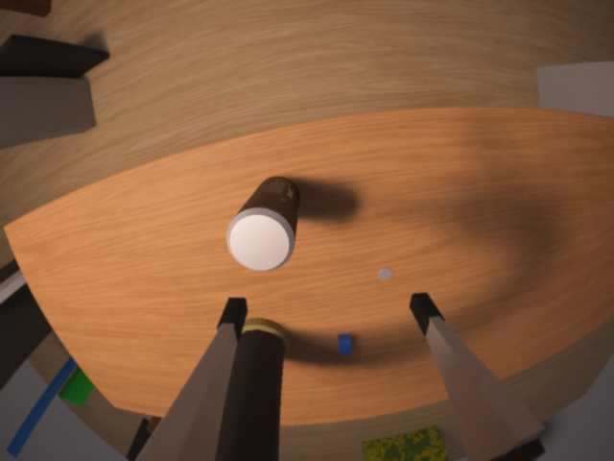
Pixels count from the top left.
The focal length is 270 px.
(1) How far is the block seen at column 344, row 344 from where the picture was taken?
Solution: 38.9 centimeters
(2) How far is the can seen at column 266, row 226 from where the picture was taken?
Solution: 19.4 centimeters
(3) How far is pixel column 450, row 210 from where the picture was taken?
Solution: 32.7 centimeters
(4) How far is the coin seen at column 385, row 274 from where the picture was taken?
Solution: 36.0 centimeters
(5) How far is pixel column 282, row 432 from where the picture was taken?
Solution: 205.3 centimeters
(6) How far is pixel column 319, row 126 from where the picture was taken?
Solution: 29.2 centimeters
